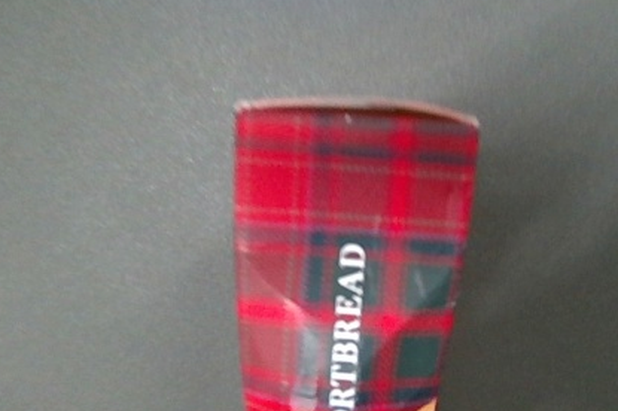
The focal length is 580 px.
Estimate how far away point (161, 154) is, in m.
0.193
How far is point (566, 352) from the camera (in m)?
0.204
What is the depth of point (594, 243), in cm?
19.6
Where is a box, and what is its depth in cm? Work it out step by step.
Position in the image: (352, 292)
Endpoints: (240, 360), (440, 360)
Size in the image = 440 - 240 = 200 px
Physical size ~ 3.8 cm
Depth = focal length * physical size / size in the image = 580 * 3.8 / 200 = 11.0 cm
